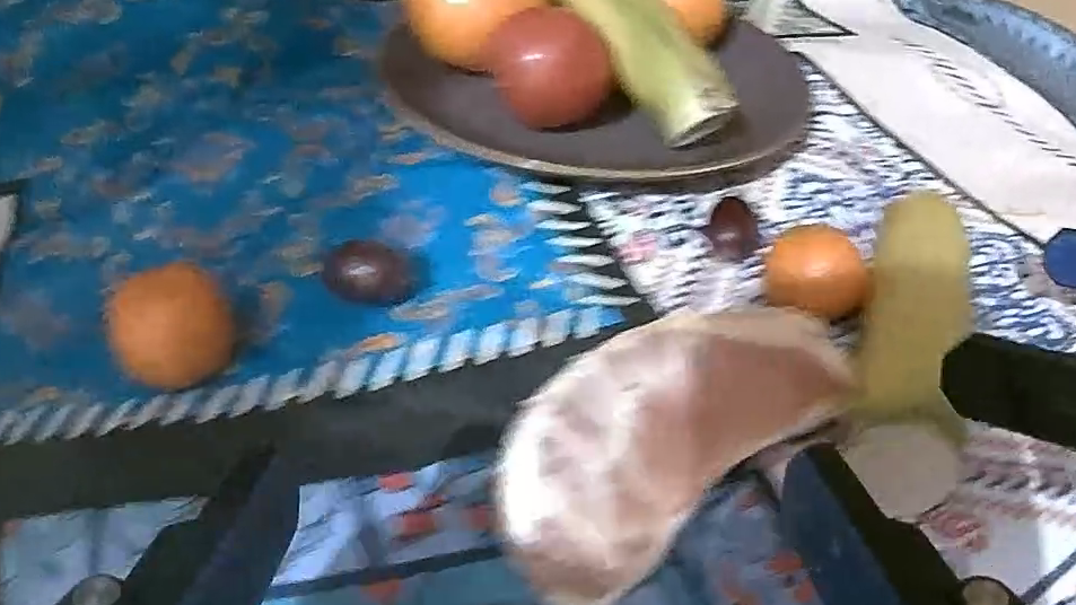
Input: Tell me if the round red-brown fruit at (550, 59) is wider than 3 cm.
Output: yes
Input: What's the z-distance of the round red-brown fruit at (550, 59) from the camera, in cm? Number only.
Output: 25.1
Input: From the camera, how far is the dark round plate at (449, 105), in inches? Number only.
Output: 11.1
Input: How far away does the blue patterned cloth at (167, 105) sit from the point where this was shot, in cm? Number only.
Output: 27.8
